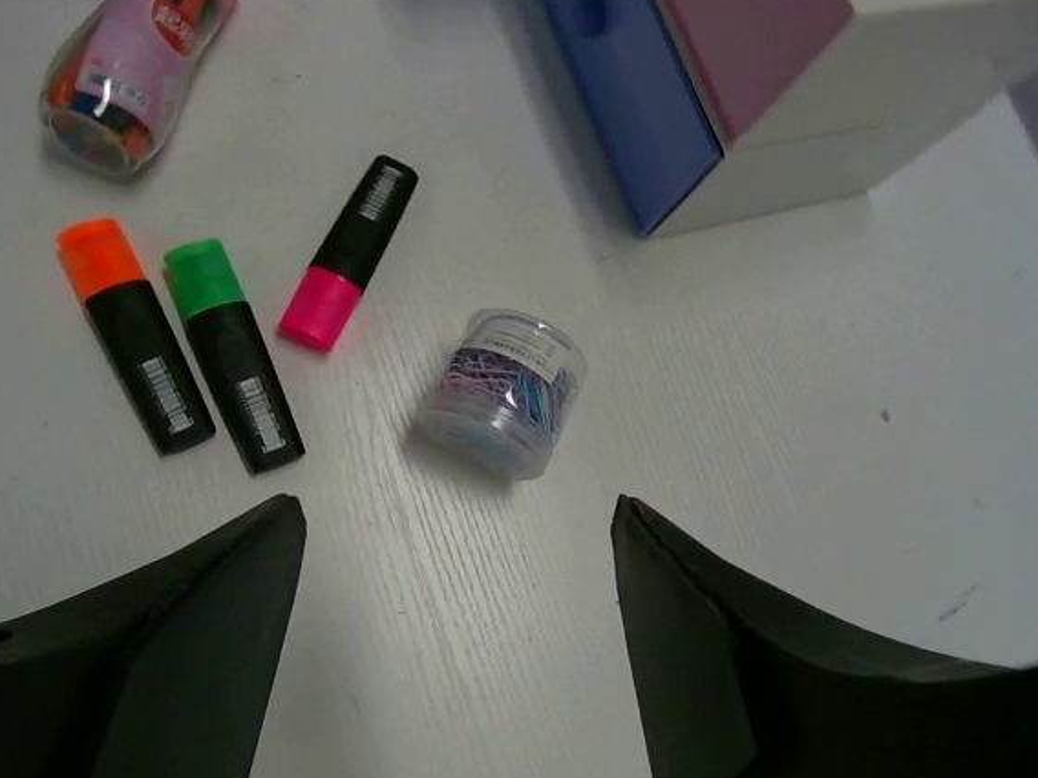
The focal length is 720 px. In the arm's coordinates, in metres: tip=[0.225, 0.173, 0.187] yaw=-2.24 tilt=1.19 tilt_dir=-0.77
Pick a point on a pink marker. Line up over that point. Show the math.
Pink marker: pixel (329, 293)
Where the gripper would land: (372, 585)
Error right in the image ≈ -0.028 m
Error up in the image ≈ 0.126 m
Image right, in the arm's axes = (cos(yaw), sin(yaw)) = (cos(-2.24), sin(-2.24)) = (-0.620, -0.784)
Image up, in the arm's axes = (-sin(yaw), cos(yaw)) = (0.784, -0.620)
Move = error right · image right + error up · image up = -0.028 · (-0.620, -0.784) + 0.126 · (0.784, -0.620) = (0.116, -0.056) m
Target = tip + move = (0.225, 0.173) + (0.116, -0.056) = (0.341, 0.117) m
Distance to move = √(0.116² + (-0.056)²) = 0.129 m
Lined up before the move (within 0.02 m)? 0.129 ≥ 0.02, so no
